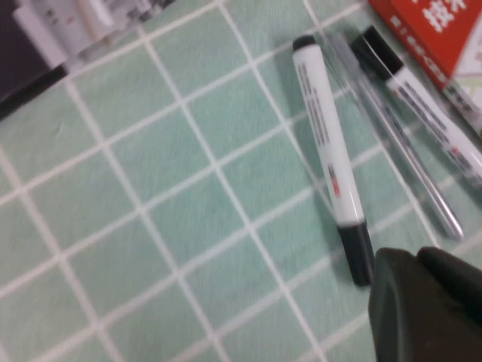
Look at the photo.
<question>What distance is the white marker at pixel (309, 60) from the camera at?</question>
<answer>about 241 millimeters</answer>
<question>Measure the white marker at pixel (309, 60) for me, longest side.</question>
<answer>about 134 millimeters</answer>
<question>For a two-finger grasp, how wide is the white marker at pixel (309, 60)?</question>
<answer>about 14 millimeters</answer>
